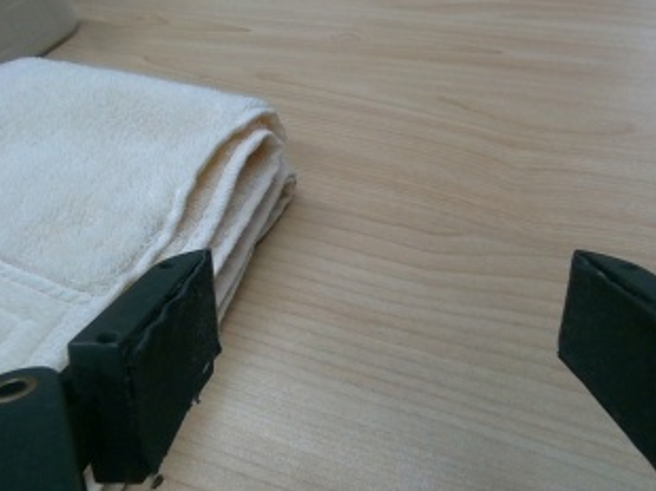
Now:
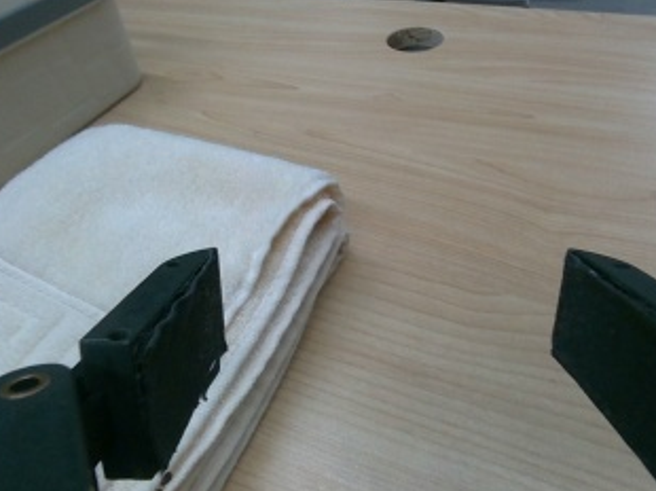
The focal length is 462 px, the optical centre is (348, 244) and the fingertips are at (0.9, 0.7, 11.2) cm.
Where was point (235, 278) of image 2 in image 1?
[155, 217]
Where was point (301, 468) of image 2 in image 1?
[235, 428]
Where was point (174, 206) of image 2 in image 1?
[90, 142]
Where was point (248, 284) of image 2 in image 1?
[170, 225]
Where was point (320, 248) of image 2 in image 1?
[257, 186]
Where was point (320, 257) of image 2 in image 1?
[257, 195]
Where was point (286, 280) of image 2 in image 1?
[216, 219]
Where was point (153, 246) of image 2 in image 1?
[62, 186]
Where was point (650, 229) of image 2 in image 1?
[624, 163]
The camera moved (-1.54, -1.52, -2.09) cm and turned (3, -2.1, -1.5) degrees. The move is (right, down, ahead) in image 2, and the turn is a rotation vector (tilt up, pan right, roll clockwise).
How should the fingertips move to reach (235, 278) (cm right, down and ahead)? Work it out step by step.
In image 1: (155, 217)
Lens distortion: small
Corrected for the turn = (155, 217) rotated by (-3, 2.1, 1.5) degrees = (175, 237)
Parallax in x = 175 - 235 = -60 px
Pixels from centre = 175 - 348 = -173 px
Depth = (focal length · move right - pixels from centre · move ahead) / parallax = (462 · (-1.54) - (-173) · (-2.09)) / (-60) = (-711.48 - 361.57) / (-60) = -1073.05 / (-60) = 17.9 cm
Right of the camera = (x - centre x) · depth / focal length = (235 - 348) · 17.9 / 462 = -4.4 cm
Down from the camera = (y - centre y) · depth / focal length = (278 - 244) · 17.9 / 462 = 1.3 cm
From the fingertips = (right, down, depth) - fingertips = (-4.4, 1.3, 17.9) - (0.9, 0.7, 11.2) = (-5.3, 0.6, 6.7) cm
Is that point where the fingertips would close? no
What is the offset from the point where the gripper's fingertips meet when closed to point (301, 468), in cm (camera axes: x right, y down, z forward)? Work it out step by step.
In image 1: (235, 428)
Lens distortion: small
Corrected for the turn = (235, 428) rotated by (-3, 2.1, 1.5) degrees = (245, 452)
Parallax in x = 245 - 301 = -56 px
Pixels from centre = 245 - 348 = -103 px
Depth = (focal length · move right - pixels from centre · move ahead) / parallax = (462 · (-1.54) - (-103) · (-2.09)) / (-56) = (-711.48 - 215.27) / (-56) = -926.75 / (-56) = 16.5 cm
Right of the camera = (x - centre x) · depth / focal length = (301 - 348) · 16.5 / 462 = -1.7 cm
Down from the camera = (y - centre y) · depth / focal length = (468 - 244) · 16.5 / 462 = 8.0 cm
From the fingertips = (right, down, depth) - fingertips = (-1.7, 8.0, 16.5) - (0.9, 0.7, 11.2) = (-2.6, 7.3, 5.3) cm
Is that point where the fingertips would close? no
